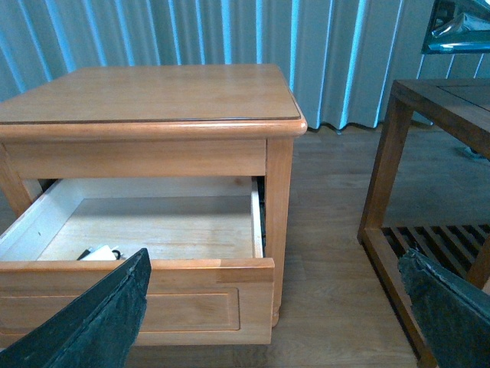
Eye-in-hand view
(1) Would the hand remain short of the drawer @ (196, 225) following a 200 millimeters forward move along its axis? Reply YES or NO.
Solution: YES.
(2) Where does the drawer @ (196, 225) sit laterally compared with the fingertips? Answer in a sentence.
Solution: The lateral move that lines the hand up with the drawer @ (196, 225) is 9.4 centimeters to the left.
